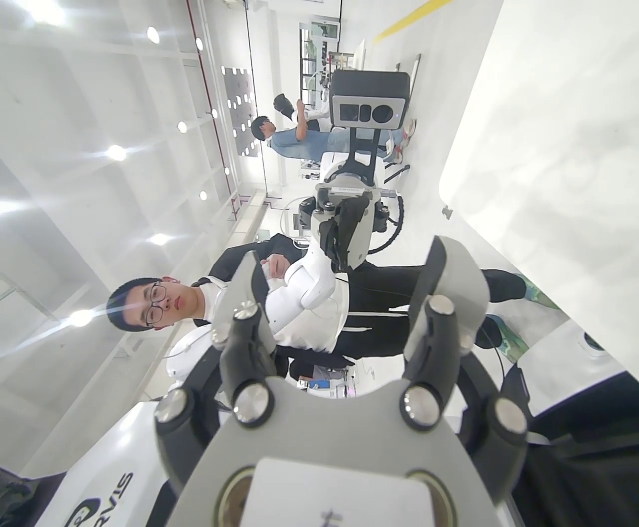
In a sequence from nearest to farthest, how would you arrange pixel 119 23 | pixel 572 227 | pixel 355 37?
pixel 572 227, pixel 119 23, pixel 355 37

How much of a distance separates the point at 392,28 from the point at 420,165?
89.96 inches

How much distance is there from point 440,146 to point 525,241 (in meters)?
1.77

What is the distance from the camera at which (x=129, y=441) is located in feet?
1.01

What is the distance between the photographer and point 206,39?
5.13 metres

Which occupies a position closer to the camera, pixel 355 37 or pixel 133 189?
pixel 133 189

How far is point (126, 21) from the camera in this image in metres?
3.65

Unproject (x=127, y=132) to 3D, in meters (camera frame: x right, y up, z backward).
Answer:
(-3.594, 1.935, -3.782)

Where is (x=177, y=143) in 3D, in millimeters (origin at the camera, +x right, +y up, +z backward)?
(-3469, 2215, -4785)

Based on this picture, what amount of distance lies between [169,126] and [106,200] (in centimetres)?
205.3

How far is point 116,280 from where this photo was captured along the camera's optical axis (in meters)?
3.69

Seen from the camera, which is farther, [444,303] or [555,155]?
[555,155]

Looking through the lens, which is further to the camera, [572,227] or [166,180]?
[166,180]

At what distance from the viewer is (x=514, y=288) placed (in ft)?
3.13

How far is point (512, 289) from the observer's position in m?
0.95

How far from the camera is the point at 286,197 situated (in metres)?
6.84

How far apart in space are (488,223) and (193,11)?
7.62 metres

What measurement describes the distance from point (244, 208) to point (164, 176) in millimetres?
2446

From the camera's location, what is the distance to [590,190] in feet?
0.83

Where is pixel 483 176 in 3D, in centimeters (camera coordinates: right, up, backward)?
(27.1, 13.1, -41.4)

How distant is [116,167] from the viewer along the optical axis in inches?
143.72

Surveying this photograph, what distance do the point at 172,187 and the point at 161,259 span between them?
1.53 metres

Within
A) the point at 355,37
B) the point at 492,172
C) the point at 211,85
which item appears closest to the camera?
the point at 492,172
